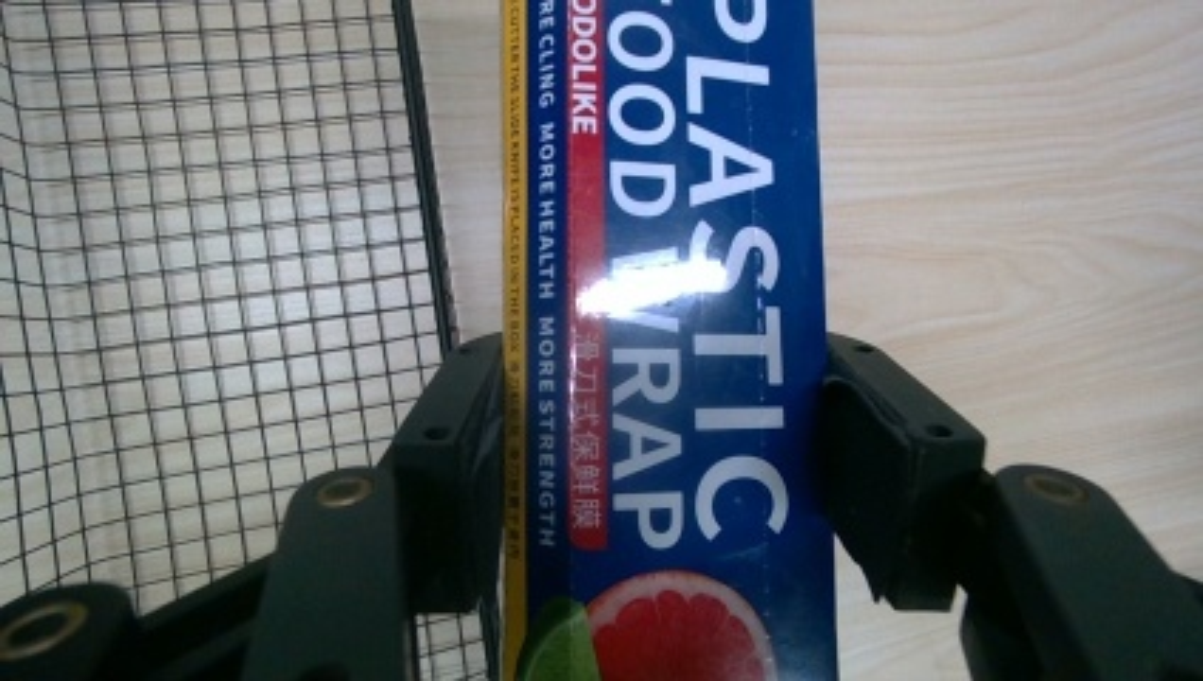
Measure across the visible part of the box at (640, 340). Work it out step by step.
Physical size ≈ 4.7 cm
Edges: (507, 341), (825, 339)
Size in pixels = √((825 - 507)² + (341 - 339)²) = 318 px
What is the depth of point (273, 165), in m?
0.243
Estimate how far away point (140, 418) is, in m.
0.235
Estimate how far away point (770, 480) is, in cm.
8.7
